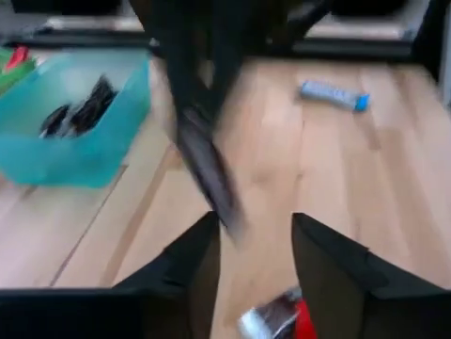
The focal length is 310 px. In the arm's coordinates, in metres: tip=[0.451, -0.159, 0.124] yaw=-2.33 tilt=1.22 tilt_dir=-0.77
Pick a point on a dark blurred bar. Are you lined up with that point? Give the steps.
Dark blurred bar: pixel (206, 174)
Going straight down, the gripper lands: below the picture
Offset right in the picture: about -0.019 m
Offset up in the picture: about 0.015 m
Picture right, in the arm's axes = (cos(yaw), sin(yaw)) = (cos(-2.33), sin(-2.33)) = (-0.688, -0.725)
Picture up, in the arm's axes = (-sin(yaw), cos(yaw)) = (0.725, -0.688)
Move = offset right * picture right + offset up * picture up = -0.019 * (-0.688, -0.725) + 0.015 * (0.725, -0.688) = (0.024, 0.003) m
New position = tip + move = (0.451, -0.159) + (0.024, 0.003) = (0.475, -0.156) m
Length of the move = sqrt(0.024^2 + 0.003^2) = 0.024 m
Lined up (within 0.02 m)? 0.024 >= 0.02, so no
